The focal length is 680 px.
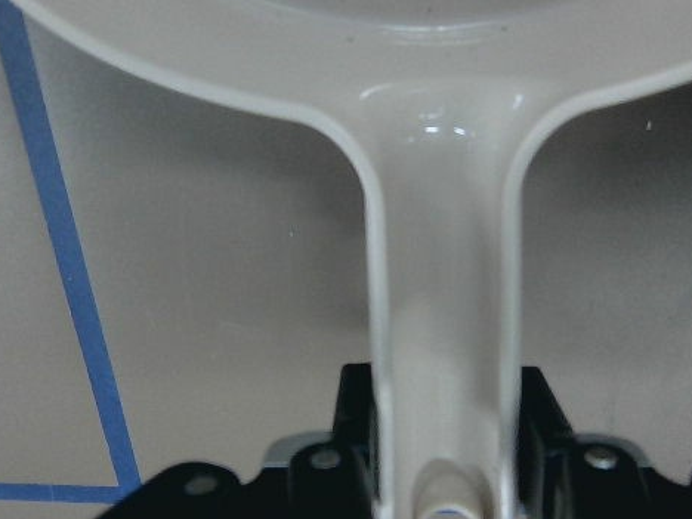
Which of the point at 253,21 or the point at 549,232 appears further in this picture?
the point at 549,232

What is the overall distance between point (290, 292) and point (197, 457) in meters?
0.081

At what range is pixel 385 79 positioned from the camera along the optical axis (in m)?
0.157

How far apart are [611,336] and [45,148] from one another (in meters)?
0.195

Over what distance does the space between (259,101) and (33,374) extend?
0.170 m

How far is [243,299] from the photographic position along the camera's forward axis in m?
0.237

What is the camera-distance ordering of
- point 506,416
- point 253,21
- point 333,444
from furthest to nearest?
point 253,21 > point 506,416 > point 333,444

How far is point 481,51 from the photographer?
16.4cm

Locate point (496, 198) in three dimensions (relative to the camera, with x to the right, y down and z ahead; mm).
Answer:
(34, -14, 153)

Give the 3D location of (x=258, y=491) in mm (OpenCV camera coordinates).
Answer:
(-13, 36, 106)

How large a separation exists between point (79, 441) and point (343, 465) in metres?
0.195

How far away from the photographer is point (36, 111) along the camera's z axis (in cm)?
22.1

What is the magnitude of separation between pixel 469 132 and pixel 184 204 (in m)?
0.109

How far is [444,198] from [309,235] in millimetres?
78

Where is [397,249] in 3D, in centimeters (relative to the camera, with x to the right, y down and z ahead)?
(1.2, -0.2, 15.5)

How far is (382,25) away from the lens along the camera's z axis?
0.580 ft

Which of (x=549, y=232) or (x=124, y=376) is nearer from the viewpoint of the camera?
(x=549, y=232)

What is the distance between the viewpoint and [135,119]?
21.8cm

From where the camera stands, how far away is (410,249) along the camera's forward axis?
0.155 meters

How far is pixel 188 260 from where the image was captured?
0.234 meters

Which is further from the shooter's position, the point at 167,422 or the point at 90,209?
the point at 167,422

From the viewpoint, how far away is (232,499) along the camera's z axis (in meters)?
0.101

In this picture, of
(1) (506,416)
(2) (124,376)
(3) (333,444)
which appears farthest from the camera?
(2) (124,376)
